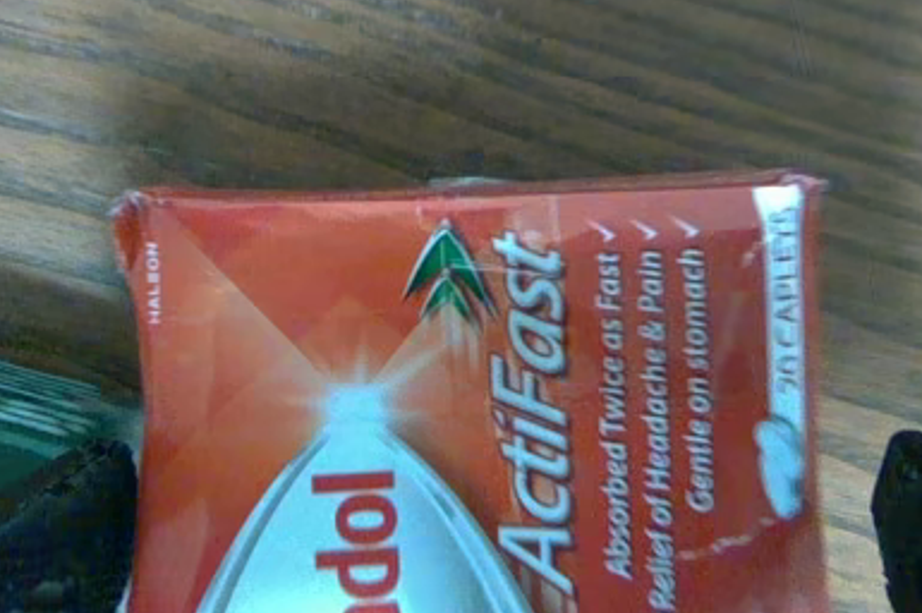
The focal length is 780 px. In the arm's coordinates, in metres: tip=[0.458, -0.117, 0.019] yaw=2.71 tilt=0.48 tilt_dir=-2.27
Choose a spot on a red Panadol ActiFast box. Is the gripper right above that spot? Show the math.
Red Panadol ActiFast box: at (472, 372)
Going straight down, the gripper lands at: (481, 479)
Offset right in the image ≈ -0.001 m
Offset up in the image ≈ 0.015 m
Image right, in the arm's axes = (cos(yaw), sin(yaw)) = (cos(2.71), sin(2.71)) = (-0.908, 0.418)
Image up, in the arm's axes = (-sin(yaw), cos(yaw)) = (-0.418, -0.908)
Move = offset right · image right + offset up · image up = -0.001 · (-0.908, 0.418) + 0.015 · (-0.418, -0.908) = (-0.005, -0.014) m
Target = tip + move = (0.458, -0.117) + (-0.005, -0.014) = (0.453, -0.131) m
Distance to move = √((-0.005)² + (-0.014)²) = 0.015 m
Lined up (within 0.02 m)? 0.015 < 0.02, so yes
